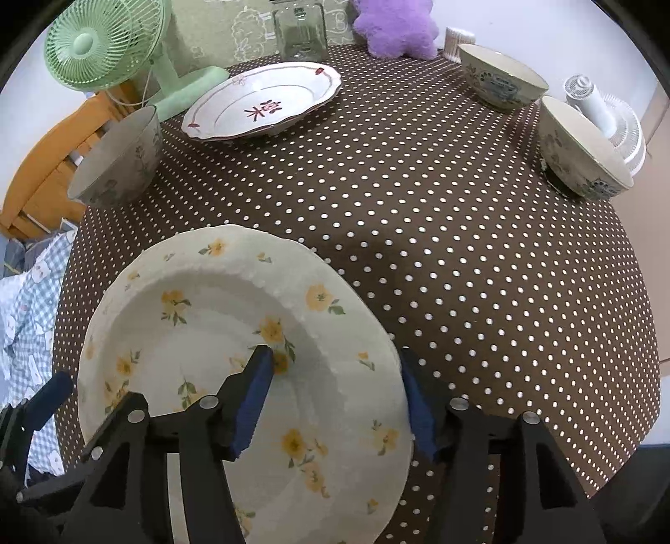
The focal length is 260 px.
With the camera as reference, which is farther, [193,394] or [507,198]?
[507,198]

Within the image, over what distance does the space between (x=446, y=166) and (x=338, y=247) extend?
0.395ft

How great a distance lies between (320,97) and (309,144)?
4.8 cm

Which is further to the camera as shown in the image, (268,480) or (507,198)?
(507,198)

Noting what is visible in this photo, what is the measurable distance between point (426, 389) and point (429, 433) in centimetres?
1.7

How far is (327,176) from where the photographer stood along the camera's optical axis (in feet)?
0.607

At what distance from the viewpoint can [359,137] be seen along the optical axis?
20.1cm

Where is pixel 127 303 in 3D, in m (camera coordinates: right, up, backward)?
(-0.123, -0.010, -0.119)

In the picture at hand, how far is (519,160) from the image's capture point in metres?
0.186

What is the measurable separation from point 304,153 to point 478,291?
173 millimetres

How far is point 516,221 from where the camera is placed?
161 mm

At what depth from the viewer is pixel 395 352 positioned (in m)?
0.100

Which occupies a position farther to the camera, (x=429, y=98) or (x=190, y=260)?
(x=429, y=98)

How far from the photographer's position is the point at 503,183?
17.5cm

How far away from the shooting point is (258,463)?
0.348ft

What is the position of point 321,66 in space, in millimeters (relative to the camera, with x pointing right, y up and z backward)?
(-13, 251, -214)

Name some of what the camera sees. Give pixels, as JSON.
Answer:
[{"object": "white fan", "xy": [606, 121]}, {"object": "grey bowl", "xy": [117, 159]}]

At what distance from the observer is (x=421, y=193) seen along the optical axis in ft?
0.572
